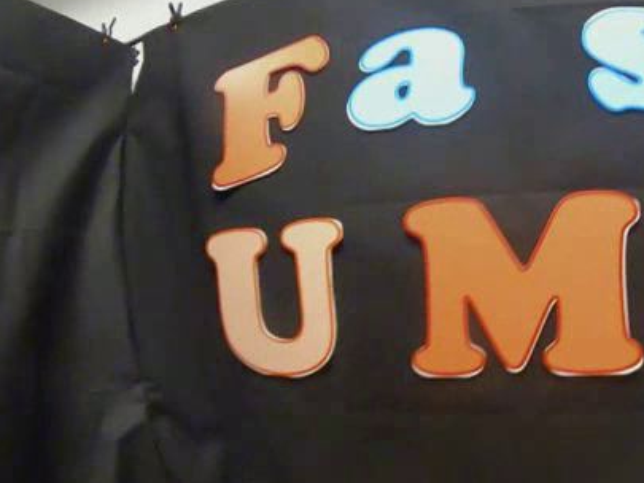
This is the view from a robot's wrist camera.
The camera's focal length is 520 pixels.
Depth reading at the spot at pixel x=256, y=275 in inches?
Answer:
40.1 inches
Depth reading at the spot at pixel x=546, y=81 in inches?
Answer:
31.1 inches
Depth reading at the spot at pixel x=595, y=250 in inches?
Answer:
27.7 inches
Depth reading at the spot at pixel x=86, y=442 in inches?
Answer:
39.0 inches
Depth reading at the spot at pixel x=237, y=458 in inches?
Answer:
41.7 inches
